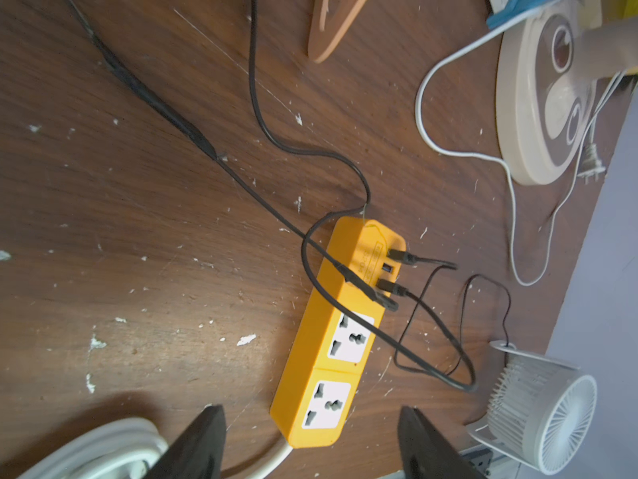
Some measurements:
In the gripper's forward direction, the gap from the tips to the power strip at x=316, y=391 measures 6.5 cm.
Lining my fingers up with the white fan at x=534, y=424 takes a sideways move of 25.7 cm right.
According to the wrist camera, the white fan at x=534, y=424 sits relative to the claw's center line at 21.0 cm down.
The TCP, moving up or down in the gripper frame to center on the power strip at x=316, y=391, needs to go 7.6 cm down.
